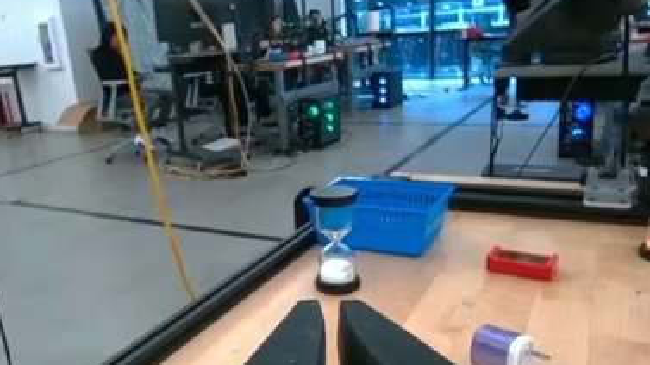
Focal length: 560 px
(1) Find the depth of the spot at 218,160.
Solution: 4.32 meters
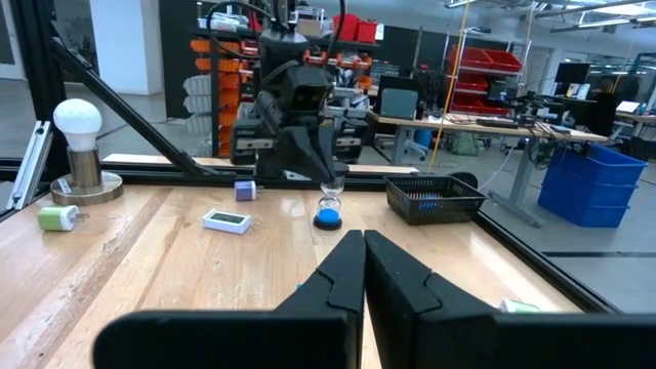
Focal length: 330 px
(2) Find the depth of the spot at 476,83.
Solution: 4.64 meters
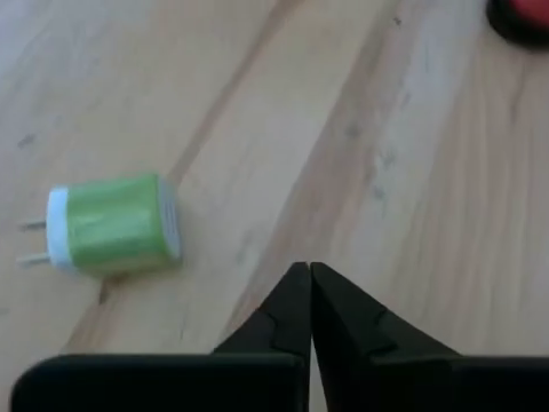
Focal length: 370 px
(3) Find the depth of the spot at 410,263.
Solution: 0.13 meters
